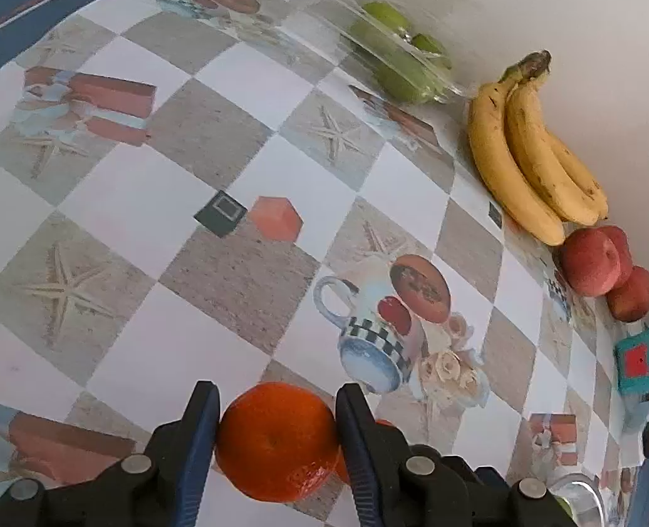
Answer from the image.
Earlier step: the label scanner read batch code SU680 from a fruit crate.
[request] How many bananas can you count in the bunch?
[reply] There appear to be three bananas in the bunch.
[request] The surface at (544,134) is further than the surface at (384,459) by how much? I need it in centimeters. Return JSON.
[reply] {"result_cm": 22.5}
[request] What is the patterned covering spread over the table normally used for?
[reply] It is normally used to protect and decorate a table.
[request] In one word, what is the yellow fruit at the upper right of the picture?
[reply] Bananas
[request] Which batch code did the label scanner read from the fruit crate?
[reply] Batch code SU680
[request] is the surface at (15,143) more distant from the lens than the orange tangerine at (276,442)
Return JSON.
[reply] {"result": true}
